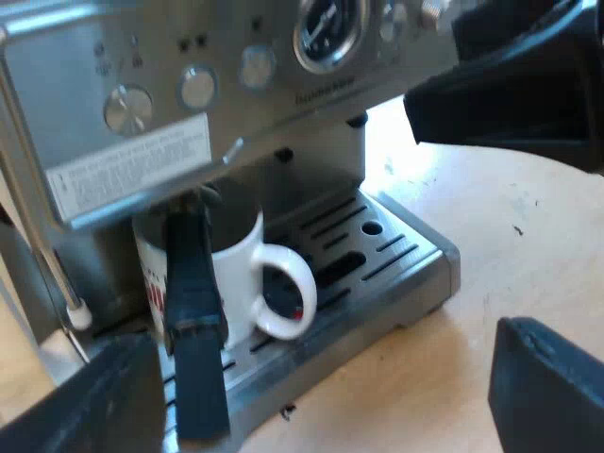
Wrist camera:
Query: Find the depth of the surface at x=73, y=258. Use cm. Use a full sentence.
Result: The camera is separated from the surface at x=73, y=258 by 36.9 centimeters.
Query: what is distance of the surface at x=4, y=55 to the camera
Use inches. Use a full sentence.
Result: The camera is separated from the surface at x=4, y=55 by 7.0 inches.
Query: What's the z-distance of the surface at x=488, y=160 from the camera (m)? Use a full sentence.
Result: From the viewpoint of this photo, the surface at x=488, y=160 is 0.685 meters away.
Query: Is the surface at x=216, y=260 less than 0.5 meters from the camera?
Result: Yes
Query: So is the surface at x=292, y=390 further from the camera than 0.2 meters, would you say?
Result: Yes
